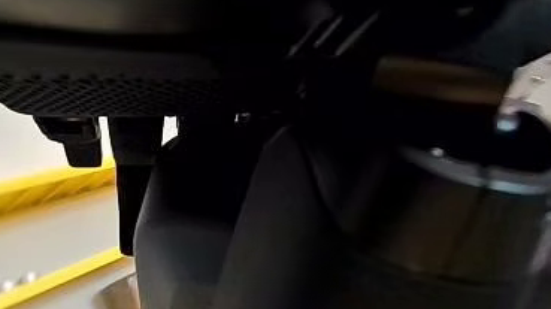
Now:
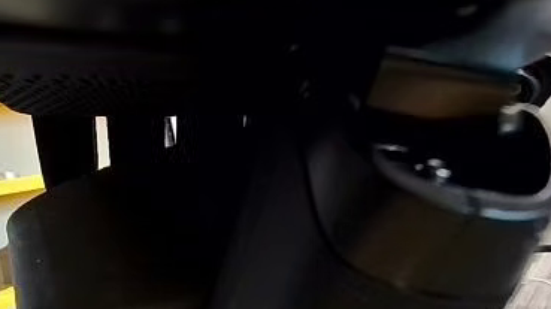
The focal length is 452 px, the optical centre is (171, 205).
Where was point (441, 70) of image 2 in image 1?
on the gripper
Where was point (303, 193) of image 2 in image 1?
on the gripper
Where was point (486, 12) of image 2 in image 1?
on the gripper
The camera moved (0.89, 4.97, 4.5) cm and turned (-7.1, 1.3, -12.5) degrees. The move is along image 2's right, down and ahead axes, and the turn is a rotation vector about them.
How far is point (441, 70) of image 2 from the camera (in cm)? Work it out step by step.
Match in image 1: it moves with the camera, so can't triangulate
Estimated depth ≈ 5.4 cm
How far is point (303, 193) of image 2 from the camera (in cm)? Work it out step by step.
Match in image 1: it moves with the camera, so can't triangulate
Estimated depth ≈ 5.9 cm
